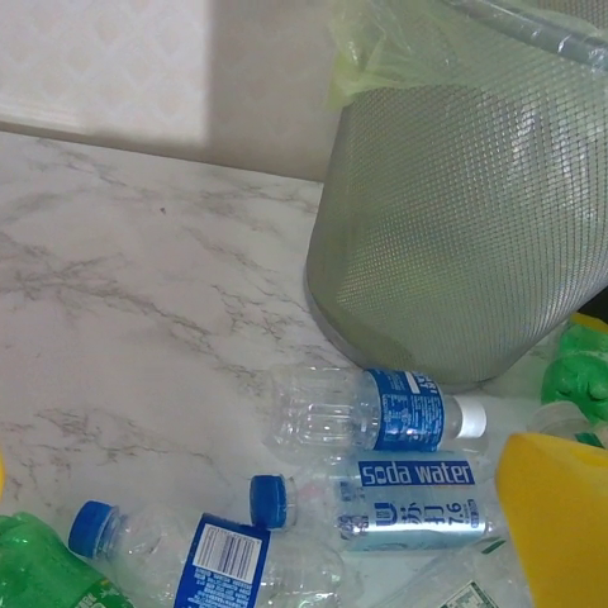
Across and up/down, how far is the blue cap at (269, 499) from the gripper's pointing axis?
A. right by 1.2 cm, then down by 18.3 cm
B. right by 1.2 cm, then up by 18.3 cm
A
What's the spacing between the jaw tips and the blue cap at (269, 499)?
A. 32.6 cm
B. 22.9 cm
B
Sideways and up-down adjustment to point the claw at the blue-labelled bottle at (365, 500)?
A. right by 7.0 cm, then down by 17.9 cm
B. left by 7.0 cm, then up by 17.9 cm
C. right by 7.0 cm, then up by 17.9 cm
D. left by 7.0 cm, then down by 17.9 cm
A
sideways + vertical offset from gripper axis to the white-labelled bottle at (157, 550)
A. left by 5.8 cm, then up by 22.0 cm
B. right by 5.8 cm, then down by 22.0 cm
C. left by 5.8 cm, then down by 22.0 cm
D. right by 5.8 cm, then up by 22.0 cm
C
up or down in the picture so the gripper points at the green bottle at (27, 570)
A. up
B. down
B
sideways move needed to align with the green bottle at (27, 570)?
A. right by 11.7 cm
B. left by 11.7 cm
B
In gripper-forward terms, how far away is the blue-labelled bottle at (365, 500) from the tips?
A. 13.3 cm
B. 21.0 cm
A
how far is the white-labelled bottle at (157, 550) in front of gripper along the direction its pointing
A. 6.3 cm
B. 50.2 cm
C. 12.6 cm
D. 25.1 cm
C
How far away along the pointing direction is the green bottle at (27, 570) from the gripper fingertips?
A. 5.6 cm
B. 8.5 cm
B
